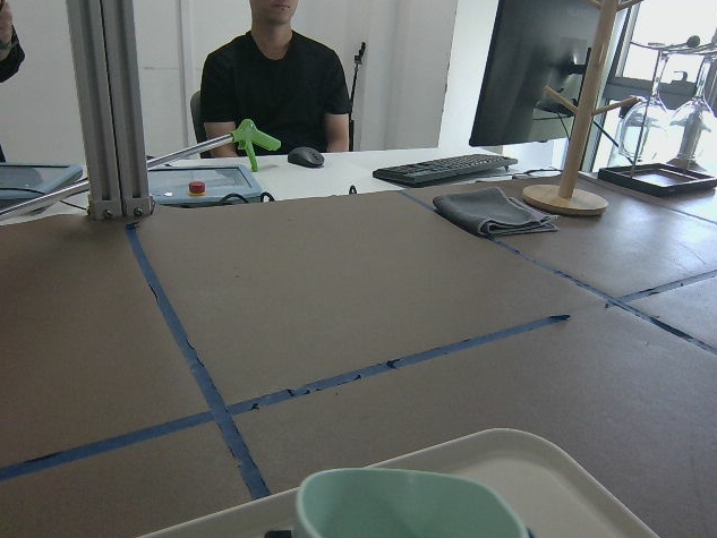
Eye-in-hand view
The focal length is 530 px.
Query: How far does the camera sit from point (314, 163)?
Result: That's 136.6 centimetres.
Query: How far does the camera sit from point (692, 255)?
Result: That's 66.5 centimetres.
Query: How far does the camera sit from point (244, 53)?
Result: That's 166.1 centimetres.
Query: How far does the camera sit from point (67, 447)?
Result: That's 29.5 centimetres.
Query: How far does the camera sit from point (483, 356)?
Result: That's 41.4 centimetres.
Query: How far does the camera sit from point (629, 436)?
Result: That's 33.9 centimetres.
